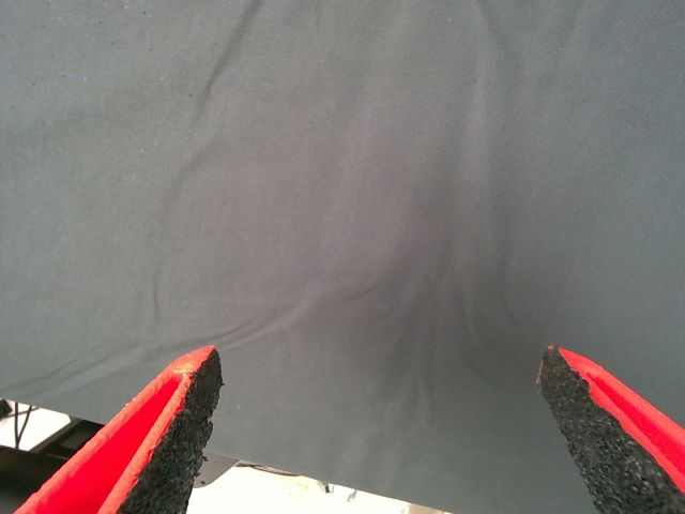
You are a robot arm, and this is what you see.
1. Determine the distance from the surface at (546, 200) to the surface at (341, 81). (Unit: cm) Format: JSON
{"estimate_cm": 12.2}
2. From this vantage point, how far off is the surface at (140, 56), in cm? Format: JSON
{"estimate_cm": 19.8}
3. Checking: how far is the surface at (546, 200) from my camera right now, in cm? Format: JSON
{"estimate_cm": 21.6}
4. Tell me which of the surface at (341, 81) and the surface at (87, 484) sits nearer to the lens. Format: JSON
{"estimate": "surface at (87, 484)"}
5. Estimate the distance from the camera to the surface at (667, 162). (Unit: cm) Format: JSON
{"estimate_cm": 21.0}
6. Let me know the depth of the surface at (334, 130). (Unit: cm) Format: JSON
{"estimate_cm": 20.7}
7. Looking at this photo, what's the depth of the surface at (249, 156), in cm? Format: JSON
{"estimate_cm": 21.1}
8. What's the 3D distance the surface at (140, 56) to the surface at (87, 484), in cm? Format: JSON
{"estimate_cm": 20.1}
